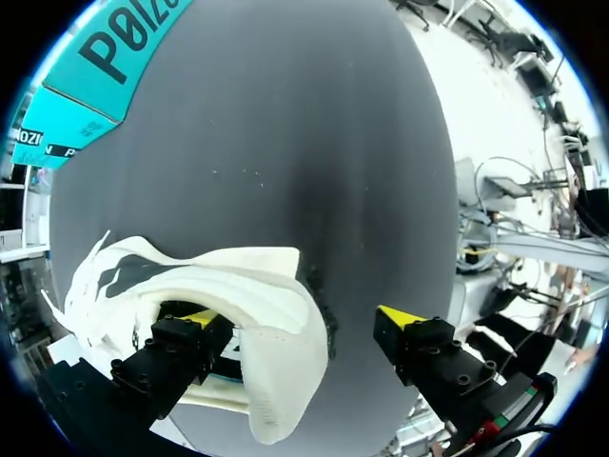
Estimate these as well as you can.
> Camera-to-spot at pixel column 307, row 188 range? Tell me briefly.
15.7 cm or so.
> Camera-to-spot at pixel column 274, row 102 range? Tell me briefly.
15.2 cm or so.
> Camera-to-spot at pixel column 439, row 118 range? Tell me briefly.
15.7 cm or so.
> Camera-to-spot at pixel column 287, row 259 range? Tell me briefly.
15.3 cm or so.
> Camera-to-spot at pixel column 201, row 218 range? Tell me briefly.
15.5 cm or so.
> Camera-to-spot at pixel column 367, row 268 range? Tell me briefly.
16.2 cm or so.
